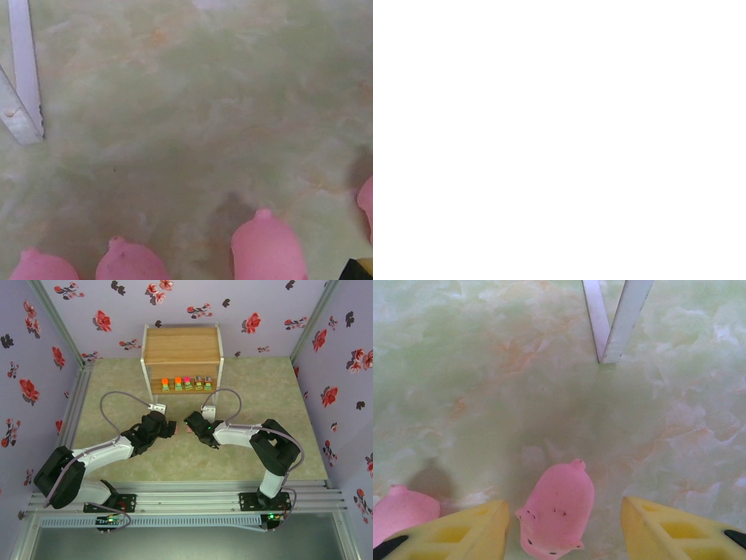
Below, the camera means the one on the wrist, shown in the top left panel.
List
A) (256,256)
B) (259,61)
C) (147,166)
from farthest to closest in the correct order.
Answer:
1. (259,61)
2. (147,166)
3. (256,256)

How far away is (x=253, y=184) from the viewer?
0.210 m

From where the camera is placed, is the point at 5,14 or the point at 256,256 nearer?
the point at 256,256

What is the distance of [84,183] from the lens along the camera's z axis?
8.06 inches

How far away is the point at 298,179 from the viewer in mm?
213

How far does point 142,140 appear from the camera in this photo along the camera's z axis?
21.6 centimetres

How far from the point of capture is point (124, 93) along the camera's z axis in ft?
0.743

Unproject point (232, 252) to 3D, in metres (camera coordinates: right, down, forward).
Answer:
(0.021, 0.052, 0.196)

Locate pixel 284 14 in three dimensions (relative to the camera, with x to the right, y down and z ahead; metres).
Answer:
(0.060, -0.077, 0.256)

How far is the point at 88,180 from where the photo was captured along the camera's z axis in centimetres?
20.5

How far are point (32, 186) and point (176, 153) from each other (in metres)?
0.074

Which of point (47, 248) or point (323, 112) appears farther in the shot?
point (323, 112)

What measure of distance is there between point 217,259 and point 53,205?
0.267 feet

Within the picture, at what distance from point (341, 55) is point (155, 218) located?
0.143 metres

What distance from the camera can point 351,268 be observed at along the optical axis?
0.092 m

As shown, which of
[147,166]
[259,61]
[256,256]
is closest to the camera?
[256,256]

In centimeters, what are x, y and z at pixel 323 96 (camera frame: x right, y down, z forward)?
(7.5, -2.4, 23.4)

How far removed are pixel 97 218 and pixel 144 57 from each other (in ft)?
0.309

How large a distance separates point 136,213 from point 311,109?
4.27 inches

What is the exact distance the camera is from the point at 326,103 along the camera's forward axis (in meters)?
0.232

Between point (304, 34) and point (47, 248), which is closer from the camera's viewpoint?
point (47, 248)

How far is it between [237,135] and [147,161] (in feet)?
0.161

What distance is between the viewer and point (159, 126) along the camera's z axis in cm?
22.0
